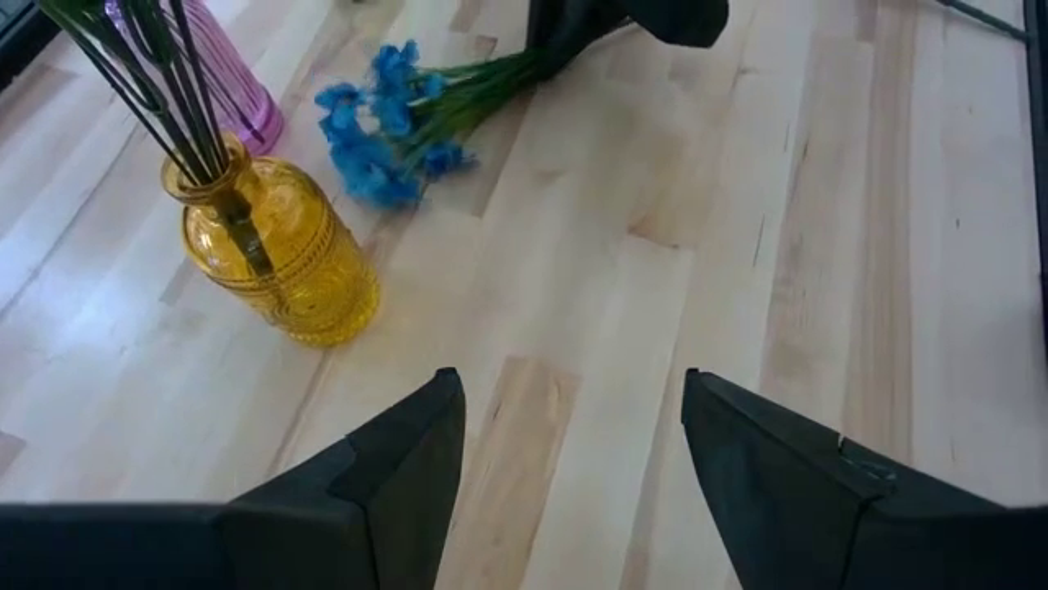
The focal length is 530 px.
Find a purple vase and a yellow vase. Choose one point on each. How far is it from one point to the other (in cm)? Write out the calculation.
Purple vase: at (249, 115), depth: about 35.3 cm
Yellow vase: at (271, 245), depth: about 23.2 cm
Difference across the image: about 12.4 cm
Depth difference = 35.3 - 23.2 = 12.1 cm
Total distance = sqrt(difference across the image^2 + depth difference^2) = sqrt(12.4^2 + 12.1^2) = 17.3 cm
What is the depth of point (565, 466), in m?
0.270
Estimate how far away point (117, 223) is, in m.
0.351
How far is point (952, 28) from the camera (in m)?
0.376
